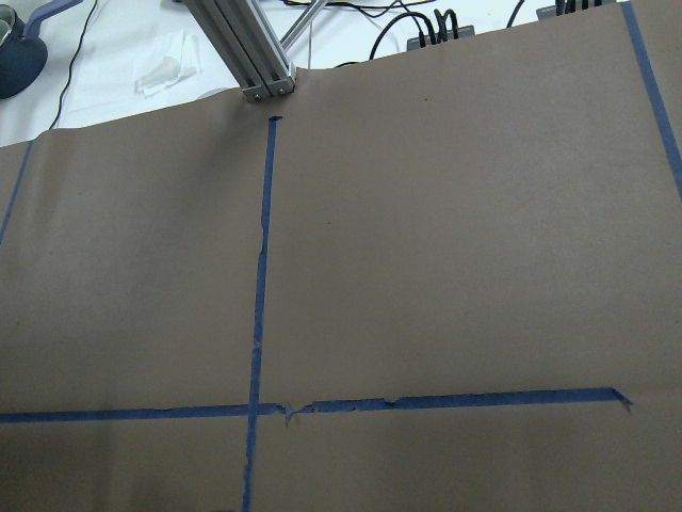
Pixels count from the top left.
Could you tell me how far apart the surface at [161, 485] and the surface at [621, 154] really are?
52.5 cm
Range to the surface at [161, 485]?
45.7 cm
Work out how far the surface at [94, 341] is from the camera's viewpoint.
54.8 cm
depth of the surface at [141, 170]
63.5 cm
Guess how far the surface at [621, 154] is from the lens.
45.3 cm
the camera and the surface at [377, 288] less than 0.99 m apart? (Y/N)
Y
